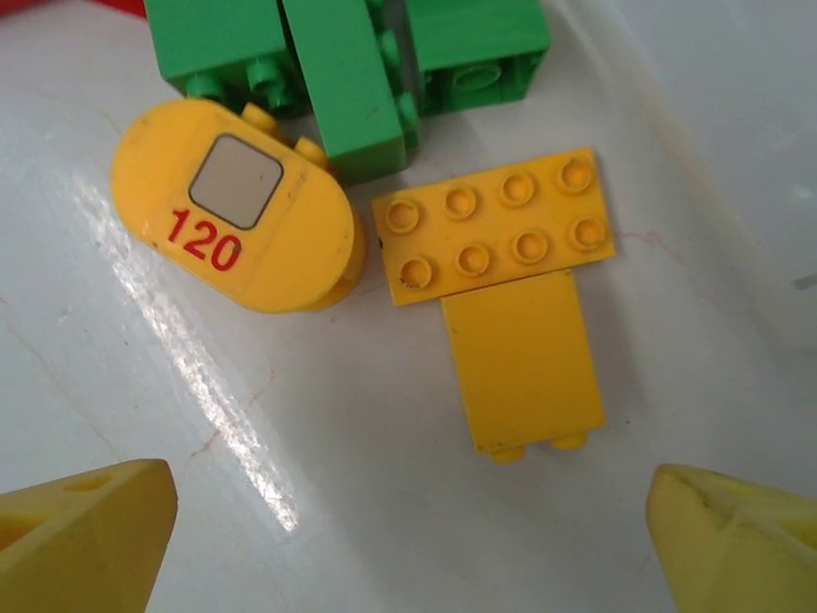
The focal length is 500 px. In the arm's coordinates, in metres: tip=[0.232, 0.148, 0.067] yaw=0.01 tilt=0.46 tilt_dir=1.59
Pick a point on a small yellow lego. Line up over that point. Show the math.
Small yellow lego: at (245, 210)
Spot straight below the gripper: (412, 417)
Gap right in the image ≈ -0.041 m
Gap up in the image ≈ 0.056 m
Image right, in the arm's axes = (cos(yaw), sin(yaw)) = (cos(0.01), sin(0.01)) = (1.000, 0.010)
Image up, in the arm's axes = (-sin(yaw), cos(yaw)) = (-0.010, 1.000)
Move = gap right × image right + gap up × image up = -0.041 × (1.000, 0.010) + 0.056 × (-0.010, 1.000) = (-0.042, 0.056) m
New position = tip + move = (0.232, 0.148) + (-0.042, 0.056) = (0.190, 0.204) m
Distance to move = √((-0.042)² + 0.056²) = 0.070 m
Already lined up (within 0.02 m)? 0.070 ≥ 0.02, so no
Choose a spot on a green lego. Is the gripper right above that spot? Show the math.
Green lego: at (480, 50)
Spot straight below the gripper: (412, 417)
Gap right in the image ≈ 0.015 m
Gap up in the image ≈ 0.094 m
Image right, in the arm's axes = (cos(yaw), sin(yaw)) = (cos(0.01), sin(0.01)) = (1.000, 0.010)
Image up, in the arm's axes = (-sin(yaw), cos(yaw)) = (-0.010, 1.000)
Move = gap right × image right + gap up × image up = 0.015 × (1.000, 0.010) + 0.094 × (-0.010, 1.000) = (0.014, 0.094) m
New position = tip + move = (0.232, 0.148) + (0.014, 0.094) = (0.246, 0.242) m
Distance to move = √(0.014² + 0.094²) = 0.095 m
Lined up (within 0.02 m)? 0.095 ≥ 0.02, so no
